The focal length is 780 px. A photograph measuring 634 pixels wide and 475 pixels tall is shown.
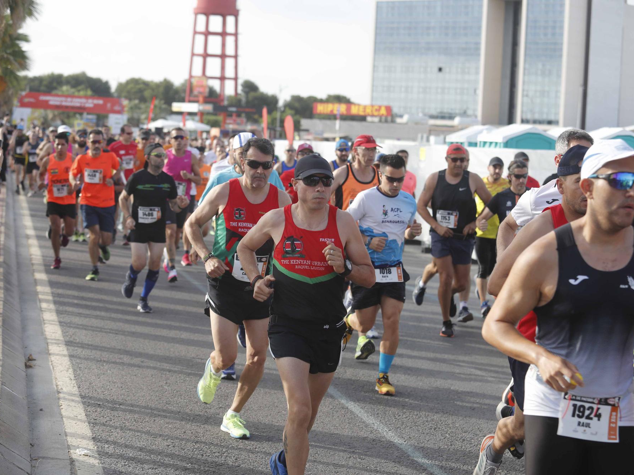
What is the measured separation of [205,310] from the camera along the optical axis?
566 cm

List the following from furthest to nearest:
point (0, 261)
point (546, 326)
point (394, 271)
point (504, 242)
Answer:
point (0, 261)
point (394, 271)
point (504, 242)
point (546, 326)

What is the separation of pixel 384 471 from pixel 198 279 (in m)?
7.50

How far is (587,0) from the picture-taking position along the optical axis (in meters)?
79.6

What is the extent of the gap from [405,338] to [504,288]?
578cm

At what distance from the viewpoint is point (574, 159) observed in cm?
398

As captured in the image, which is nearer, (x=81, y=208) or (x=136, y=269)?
(x=136, y=269)

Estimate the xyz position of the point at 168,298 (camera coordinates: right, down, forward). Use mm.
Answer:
(-1974, 814, 10327)

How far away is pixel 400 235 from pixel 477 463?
286 centimetres

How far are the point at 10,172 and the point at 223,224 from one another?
114 ft

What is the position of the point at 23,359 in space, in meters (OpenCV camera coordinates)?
(-2.62, 1.09, 6.93)

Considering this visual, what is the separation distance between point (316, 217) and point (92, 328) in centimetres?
473

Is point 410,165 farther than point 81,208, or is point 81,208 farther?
point 410,165

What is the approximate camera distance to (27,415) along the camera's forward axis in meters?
5.49

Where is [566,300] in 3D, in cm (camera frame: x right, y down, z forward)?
(93, 24, 292)

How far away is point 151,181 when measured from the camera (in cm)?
974

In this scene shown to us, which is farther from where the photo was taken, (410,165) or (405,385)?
(410,165)

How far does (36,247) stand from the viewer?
46.1 feet

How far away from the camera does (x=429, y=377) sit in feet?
23.6

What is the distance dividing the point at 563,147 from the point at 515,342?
2962 millimetres

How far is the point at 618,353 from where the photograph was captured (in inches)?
116

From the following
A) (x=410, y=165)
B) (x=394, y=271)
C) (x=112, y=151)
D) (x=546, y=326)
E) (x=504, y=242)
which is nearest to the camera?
(x=546, y=326)

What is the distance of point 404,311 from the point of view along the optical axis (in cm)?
1039
